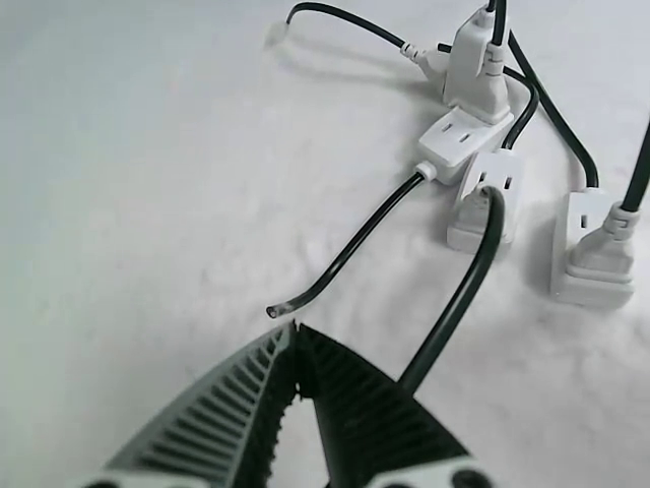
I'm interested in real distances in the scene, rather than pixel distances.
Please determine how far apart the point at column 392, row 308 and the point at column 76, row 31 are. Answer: 32.4 cm
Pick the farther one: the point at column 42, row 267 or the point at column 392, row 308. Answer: The point at column 42, row 267
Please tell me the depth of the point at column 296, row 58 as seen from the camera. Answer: 29.3 cm
